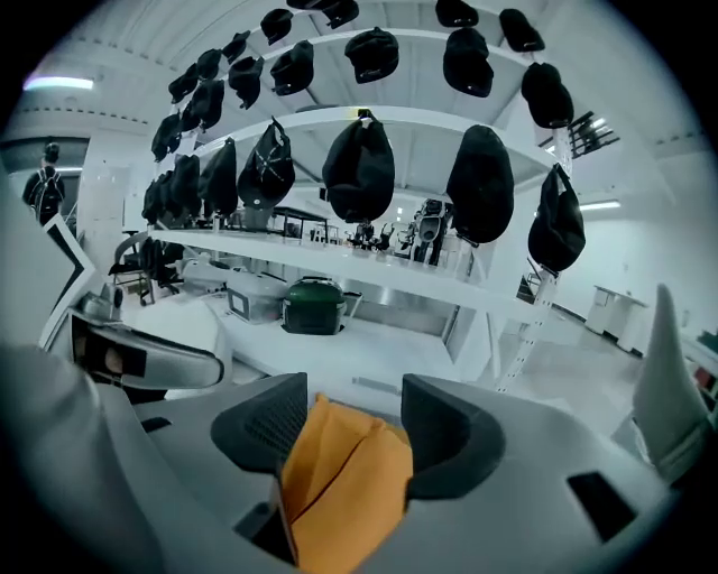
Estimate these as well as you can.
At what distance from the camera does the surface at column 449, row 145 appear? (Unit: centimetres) 34.8 centimetres
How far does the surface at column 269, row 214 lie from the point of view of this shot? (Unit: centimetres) 162.6 centimetres
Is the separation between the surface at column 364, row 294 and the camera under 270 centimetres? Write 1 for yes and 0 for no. 1
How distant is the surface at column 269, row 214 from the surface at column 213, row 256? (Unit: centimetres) 73.9 centimetres
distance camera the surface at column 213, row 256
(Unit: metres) 1.212 metres
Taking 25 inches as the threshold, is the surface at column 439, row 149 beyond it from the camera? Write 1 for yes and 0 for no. 0
